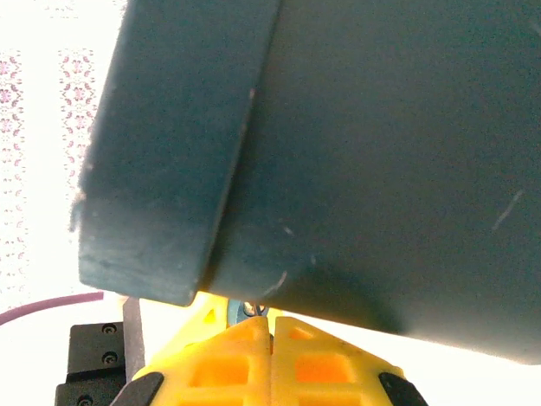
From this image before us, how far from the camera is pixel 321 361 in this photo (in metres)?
0.071

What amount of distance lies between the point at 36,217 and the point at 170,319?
678mm

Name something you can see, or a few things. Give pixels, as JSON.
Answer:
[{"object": "key", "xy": [254, 308]}]

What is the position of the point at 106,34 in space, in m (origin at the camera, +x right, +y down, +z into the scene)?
(-0.337, -0.348, 0.698)

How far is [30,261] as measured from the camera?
0.635m

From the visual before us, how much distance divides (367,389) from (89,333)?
14.1 centimetres

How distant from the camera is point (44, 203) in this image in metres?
0.652

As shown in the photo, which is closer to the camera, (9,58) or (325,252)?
(325,252)

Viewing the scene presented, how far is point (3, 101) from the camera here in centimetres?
66.1

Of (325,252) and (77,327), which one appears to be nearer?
(325,252)

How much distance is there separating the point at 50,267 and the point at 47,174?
0.589 feet

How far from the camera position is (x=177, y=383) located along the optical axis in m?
0.060

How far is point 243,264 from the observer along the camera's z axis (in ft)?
0.197

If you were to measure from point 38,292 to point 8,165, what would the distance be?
0.249 metres

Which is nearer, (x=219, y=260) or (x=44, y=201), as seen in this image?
(x=219, y=260)

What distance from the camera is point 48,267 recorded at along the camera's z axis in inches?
25.15

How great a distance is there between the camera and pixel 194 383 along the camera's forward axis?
64 millimetres

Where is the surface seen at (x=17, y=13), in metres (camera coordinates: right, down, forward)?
(-0.478, -0.358, 0.643)
